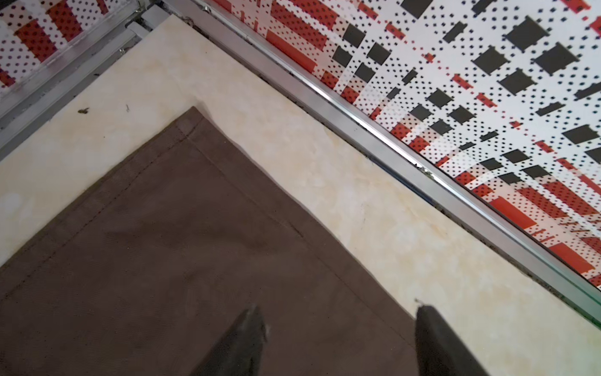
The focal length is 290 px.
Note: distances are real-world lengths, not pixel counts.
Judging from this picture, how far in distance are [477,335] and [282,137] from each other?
29.1 centimetres

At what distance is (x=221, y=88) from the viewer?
0.985 feet

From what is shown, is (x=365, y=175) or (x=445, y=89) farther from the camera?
(x=365, y=175)

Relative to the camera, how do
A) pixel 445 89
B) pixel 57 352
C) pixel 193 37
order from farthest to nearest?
pixel 193 37 → pixel 445 89 → pixel 57 352

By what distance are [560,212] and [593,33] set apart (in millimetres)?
244

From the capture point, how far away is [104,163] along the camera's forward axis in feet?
0.866

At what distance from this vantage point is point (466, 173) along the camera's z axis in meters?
0.361

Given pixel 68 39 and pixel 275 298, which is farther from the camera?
pixel 68 39

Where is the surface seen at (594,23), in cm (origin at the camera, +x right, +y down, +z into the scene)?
(19.7, -10.2, 16.0)

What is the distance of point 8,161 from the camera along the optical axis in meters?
0.250

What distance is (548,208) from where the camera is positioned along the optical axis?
1.092 ft

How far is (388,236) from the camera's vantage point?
308 mm

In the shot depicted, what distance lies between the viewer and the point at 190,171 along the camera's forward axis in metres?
0.275

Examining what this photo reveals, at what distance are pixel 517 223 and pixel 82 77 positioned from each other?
0.543m

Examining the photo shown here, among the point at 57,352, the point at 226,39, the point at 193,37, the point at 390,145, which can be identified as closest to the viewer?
the point at 57,352

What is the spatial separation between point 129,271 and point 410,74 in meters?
0.301

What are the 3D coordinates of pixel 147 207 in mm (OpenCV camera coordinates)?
(-126, 14, 262)

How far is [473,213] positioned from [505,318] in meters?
0.117

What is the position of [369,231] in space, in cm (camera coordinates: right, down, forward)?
(7.5, 4.3, 30.5)

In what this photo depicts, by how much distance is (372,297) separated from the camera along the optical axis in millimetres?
290

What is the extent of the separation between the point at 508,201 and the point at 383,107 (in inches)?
8.40

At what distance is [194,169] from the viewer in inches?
10.87

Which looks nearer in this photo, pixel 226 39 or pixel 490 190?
pixel 226 39
